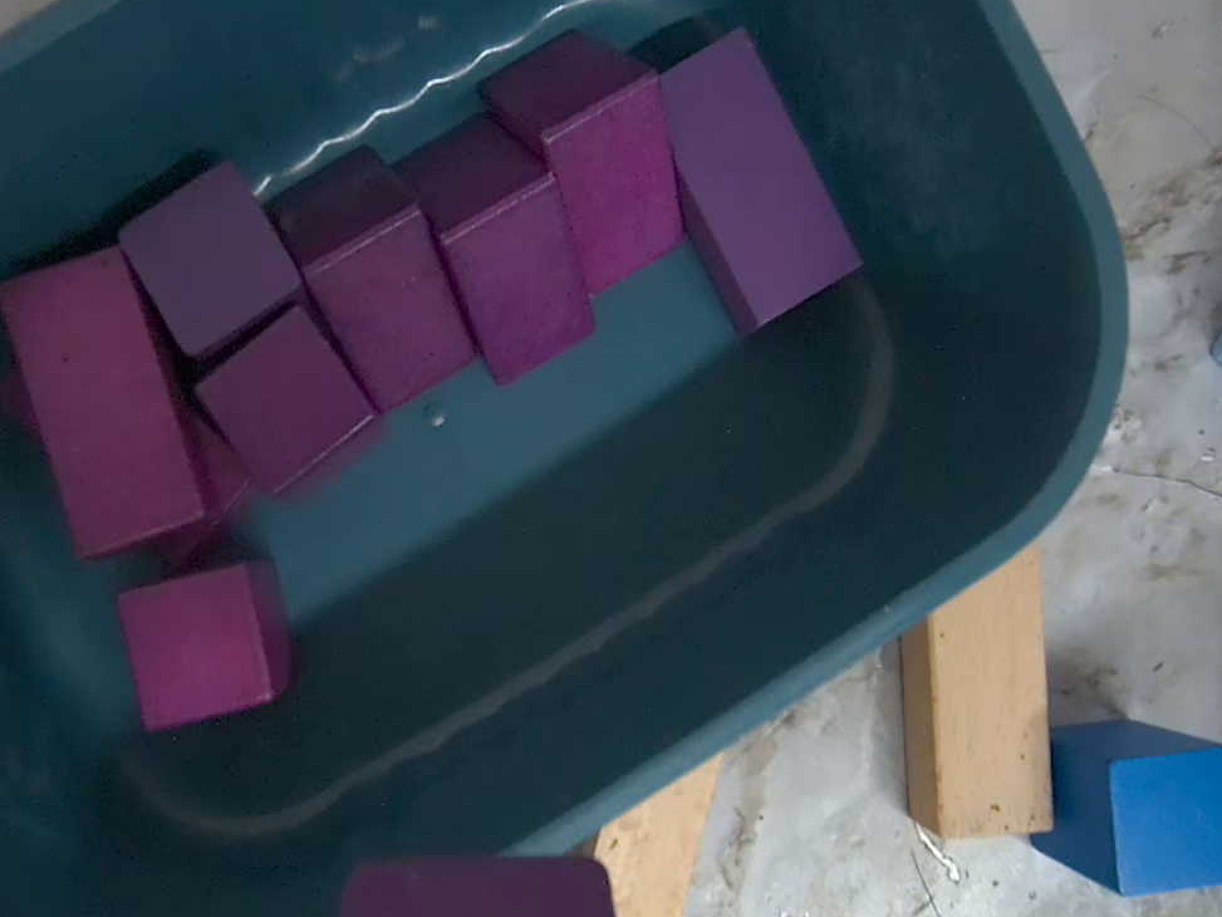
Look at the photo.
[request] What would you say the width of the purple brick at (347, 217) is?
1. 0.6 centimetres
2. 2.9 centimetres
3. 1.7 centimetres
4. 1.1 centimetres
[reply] 2. 2.9 centimetres
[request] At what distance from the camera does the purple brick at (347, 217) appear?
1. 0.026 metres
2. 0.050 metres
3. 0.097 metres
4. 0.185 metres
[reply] 4. 0.185 metres
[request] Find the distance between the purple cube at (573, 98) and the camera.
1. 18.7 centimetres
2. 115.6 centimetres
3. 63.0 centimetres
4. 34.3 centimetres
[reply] 1. 18.7 centimetres
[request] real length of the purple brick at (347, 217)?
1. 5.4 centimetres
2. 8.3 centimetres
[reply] 1. 5.4 centimetres
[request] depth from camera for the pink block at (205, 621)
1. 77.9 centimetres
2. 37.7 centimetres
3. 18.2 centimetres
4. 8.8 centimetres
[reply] 3. 18.2 centimetres
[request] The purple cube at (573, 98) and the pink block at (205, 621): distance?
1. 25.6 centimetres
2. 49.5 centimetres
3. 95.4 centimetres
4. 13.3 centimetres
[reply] 4. 13.3 centimetres
